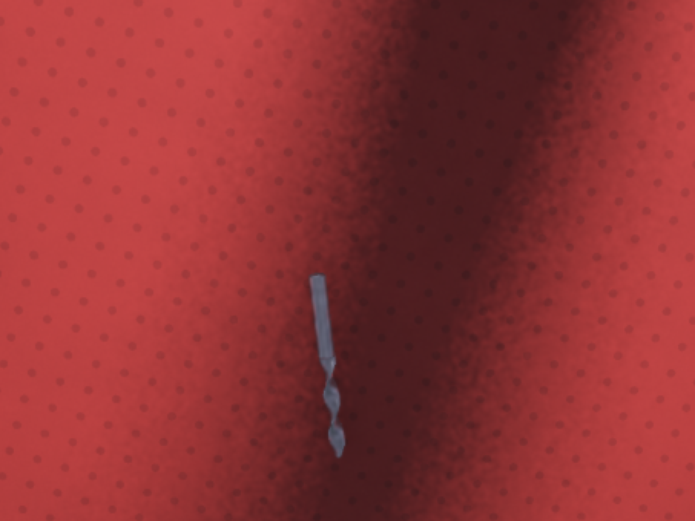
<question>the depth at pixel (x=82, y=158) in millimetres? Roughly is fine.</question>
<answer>approx. 267mm</answer>
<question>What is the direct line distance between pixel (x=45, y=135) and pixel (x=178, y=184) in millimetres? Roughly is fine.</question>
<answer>approx. 41mm</answer>
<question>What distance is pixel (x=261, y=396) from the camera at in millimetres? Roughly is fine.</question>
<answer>approx. 281mm</answer>
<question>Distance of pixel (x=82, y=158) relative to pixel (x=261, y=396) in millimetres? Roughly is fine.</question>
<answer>approx. 91mm</answer>
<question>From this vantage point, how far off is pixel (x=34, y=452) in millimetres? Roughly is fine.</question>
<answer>approx. 283mm</answer>
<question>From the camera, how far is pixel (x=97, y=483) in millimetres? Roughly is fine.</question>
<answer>approx. 286mm</answer>
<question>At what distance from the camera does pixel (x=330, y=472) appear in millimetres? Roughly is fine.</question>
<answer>approx. 286mm</answer>
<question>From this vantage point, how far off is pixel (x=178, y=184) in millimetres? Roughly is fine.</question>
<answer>approx. 269mm</answer>
